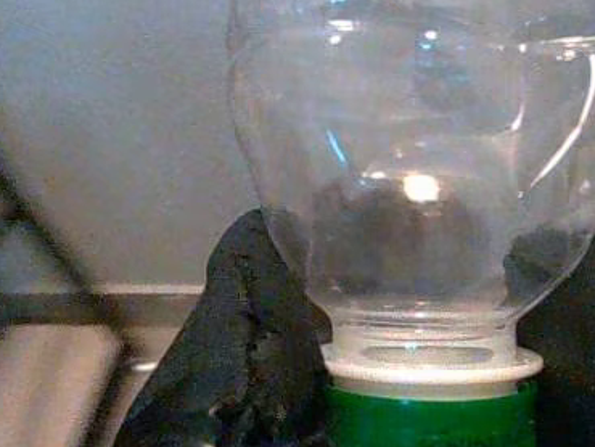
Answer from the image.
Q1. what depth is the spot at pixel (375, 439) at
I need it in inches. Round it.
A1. 3

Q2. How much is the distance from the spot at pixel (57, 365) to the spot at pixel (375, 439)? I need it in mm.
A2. 935

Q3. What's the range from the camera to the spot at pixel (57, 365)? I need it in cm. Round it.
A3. 93

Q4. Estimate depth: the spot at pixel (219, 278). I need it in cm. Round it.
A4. 8

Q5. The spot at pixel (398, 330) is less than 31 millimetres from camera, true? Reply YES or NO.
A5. NO

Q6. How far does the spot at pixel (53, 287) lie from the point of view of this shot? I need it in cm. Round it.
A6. 95

